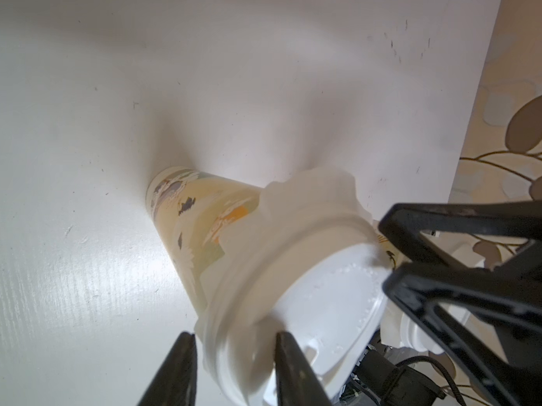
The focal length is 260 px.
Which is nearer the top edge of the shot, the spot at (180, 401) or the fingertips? The fingertips.
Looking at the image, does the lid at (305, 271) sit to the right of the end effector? Yes.
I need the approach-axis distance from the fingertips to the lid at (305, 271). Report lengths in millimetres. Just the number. 10
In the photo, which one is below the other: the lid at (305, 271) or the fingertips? The fingertips.
